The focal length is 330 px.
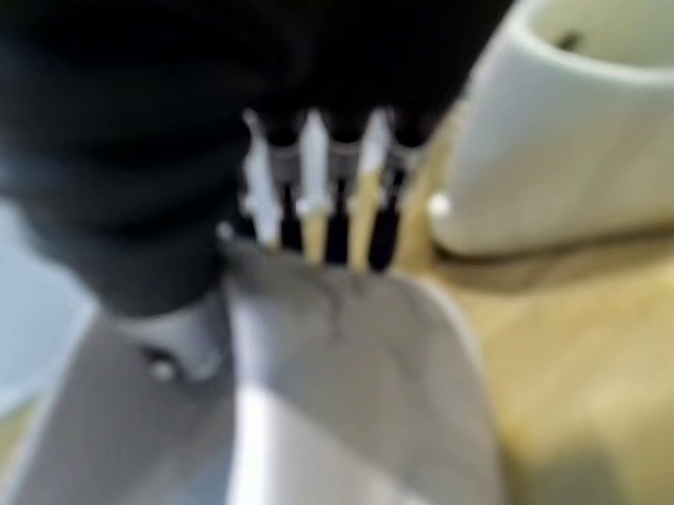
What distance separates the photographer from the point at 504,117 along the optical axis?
134 mm

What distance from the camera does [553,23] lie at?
138 mm

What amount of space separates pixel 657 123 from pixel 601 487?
0.406 ft

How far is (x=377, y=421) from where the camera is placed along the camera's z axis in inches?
3.73

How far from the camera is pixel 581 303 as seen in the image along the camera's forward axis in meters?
0.148

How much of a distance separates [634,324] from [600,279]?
2.5 centimetres

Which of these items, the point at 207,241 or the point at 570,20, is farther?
the point at 570,20

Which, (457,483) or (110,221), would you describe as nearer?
(110,221)

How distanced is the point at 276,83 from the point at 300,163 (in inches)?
1.73

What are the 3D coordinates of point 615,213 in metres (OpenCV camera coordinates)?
(0.126, -0.024, 0.143)

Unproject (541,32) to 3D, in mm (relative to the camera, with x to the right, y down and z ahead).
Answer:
(91, -98, 137)

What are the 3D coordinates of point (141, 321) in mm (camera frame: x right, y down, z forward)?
(-55, 16, 102)

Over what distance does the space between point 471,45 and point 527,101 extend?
0.252 ft

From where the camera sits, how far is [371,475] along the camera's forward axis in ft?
0.279

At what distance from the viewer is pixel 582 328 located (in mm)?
142

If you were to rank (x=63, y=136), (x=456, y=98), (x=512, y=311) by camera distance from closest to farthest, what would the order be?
(x=63, y=136) < (x=456, y=98) < (x=512, y=311)

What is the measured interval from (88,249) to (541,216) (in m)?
0.176

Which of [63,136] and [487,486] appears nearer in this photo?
[63,136]

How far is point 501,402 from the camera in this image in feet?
0.455

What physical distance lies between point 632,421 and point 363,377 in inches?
3.89

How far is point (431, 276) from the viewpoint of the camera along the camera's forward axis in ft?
0.654

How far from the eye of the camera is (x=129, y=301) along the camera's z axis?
9.2 cm

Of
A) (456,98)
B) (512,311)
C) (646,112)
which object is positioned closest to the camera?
(456,98)
